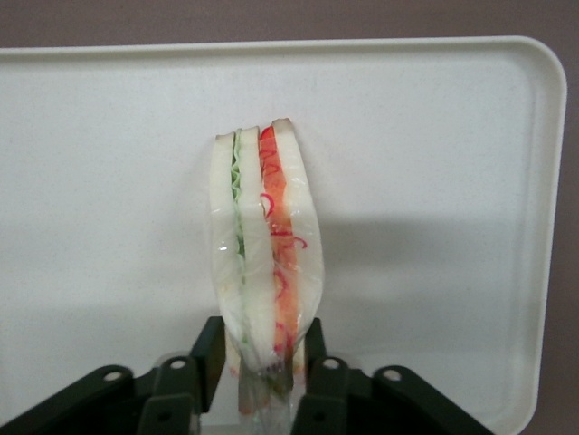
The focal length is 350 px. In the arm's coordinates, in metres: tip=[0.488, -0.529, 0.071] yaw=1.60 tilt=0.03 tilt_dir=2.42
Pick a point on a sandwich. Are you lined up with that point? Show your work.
Sandwich: pixel (261, 245)
Going straight down, the gripper lands at: (265, 334)
Gap right in the picture: about 0.000 m
Gap up in the picture: about 0.044 m
Picture right, in the arm's axes = (cos(yaw), sin(yaw)) = (cos(1.60), sin(1.60)) = (-0.029, 1.000)
Picture up, in the arm's axes = (-sin(yaw), cos(yaw)) = (-1.000, -0.029)
Move = gap right * picture right + gap up * picture up = 0.000 * (-0.029, 1.000) + 0.044 * (-1.000, -0.029) = (-0.044, -0.001) m
Goal = tip + move = (0.488, -0.529) + (-0.044, -0.001) = (0.444, -0.530) m
Distance to move = sqrt((-0.044)^2 + (-0.001)^2) = 0.044 m
Lined up (within 0.02 m)? 0.044 >= 0.02, so no
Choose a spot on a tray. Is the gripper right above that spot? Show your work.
Tray: pixel (435, 136)
Going straight down, the gripper lands at: (265, 334)
Gap right in the picture: about 0.102 m
Gap up in the picture: about 0.095 m
Picture right, in the arm's axes = (cos(yaw), sin(yaw)) = (cos(1.60), sin(1.60)) = (-0.029, 1.000)
Picture up, in the arm's axes = (-sin(yaw), cos(yaw)) = (-1.000, -0.029)
Move = gap right * picture right + gap up * picture up = 0.102 * (-0.029, 1.000) + 0.095 * (-1.000, -0.029) = (-0.098, 0.099) m
Goal = tip + move = (0.488, -0.529) + (-0.098, 0.099) = (0.390, -0.430) m
Distance to move = sqrt((-0.098)^2 + 0.099^2) = 0.139 m
Lined up (within 0.02 m)? 0.139 >= 0.02, so no
